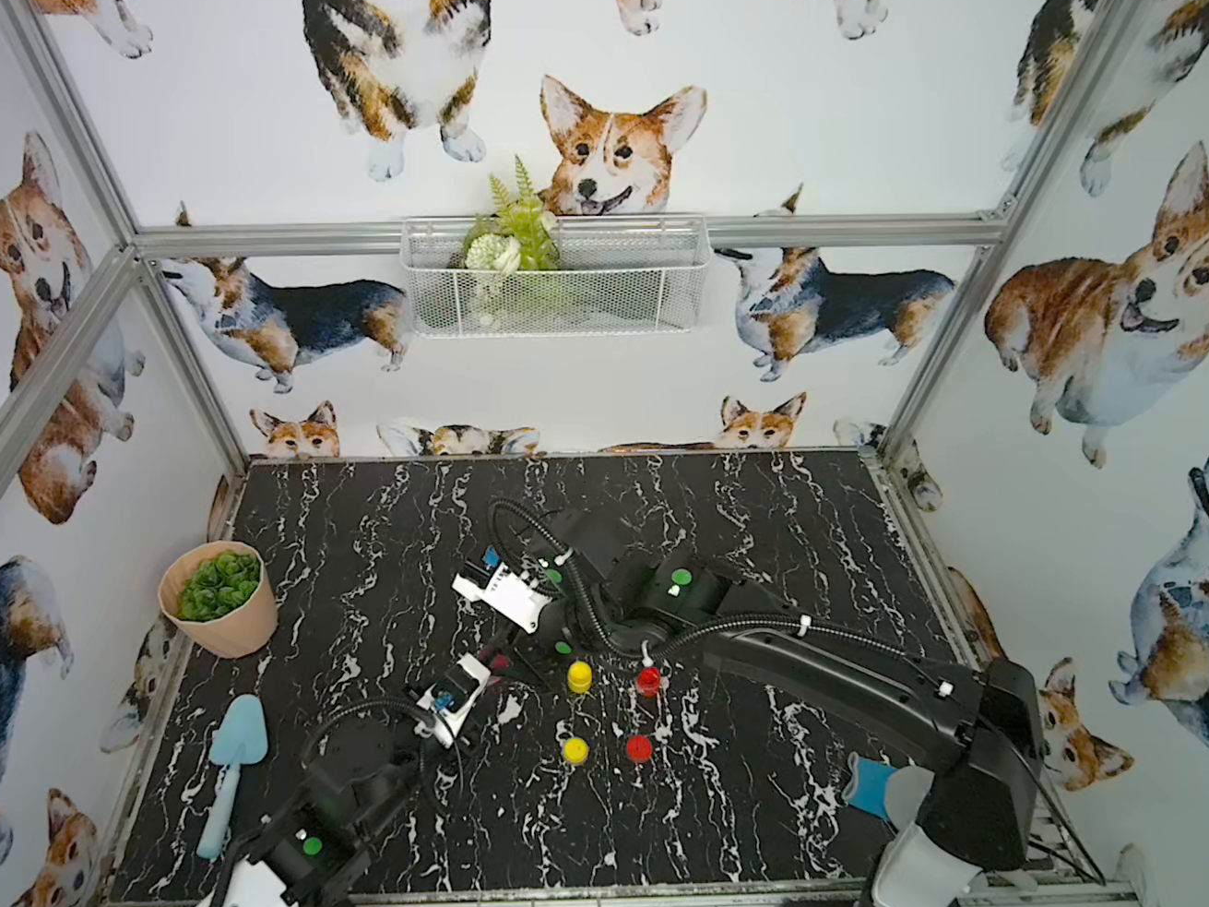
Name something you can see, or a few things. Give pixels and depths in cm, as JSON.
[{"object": "green fern plant", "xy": [518, 234], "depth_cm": 84.0}, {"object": "green moss plant", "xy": [222, 581], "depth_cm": 92.7}, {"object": "white wire mesh basket", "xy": [647, 272], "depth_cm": 86.3}, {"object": "beige paper plant pot", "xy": [232, 633], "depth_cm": 90.5}]
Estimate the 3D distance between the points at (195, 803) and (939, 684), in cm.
83.9
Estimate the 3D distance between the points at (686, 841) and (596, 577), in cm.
45.0
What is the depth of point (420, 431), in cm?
126.0
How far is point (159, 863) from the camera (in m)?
0.818
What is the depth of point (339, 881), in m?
0.590
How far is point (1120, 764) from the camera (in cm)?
80.7
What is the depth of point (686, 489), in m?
1.195
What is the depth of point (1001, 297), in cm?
99.8
